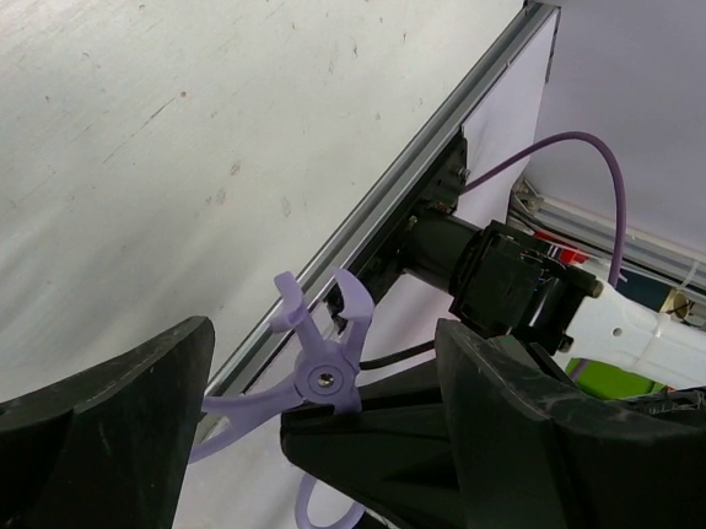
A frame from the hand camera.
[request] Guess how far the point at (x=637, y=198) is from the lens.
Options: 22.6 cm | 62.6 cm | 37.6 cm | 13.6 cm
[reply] 62.6 cm
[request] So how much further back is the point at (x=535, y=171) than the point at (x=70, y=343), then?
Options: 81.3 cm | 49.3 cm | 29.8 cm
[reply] 49.3 cm
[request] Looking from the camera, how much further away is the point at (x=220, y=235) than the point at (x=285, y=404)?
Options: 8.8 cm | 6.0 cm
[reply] 8.8 cm
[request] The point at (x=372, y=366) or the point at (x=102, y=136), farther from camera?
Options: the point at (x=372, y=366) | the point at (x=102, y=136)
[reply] the point at (x=372, y=366)
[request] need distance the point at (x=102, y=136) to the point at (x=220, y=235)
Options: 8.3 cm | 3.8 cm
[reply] 8.3 cm
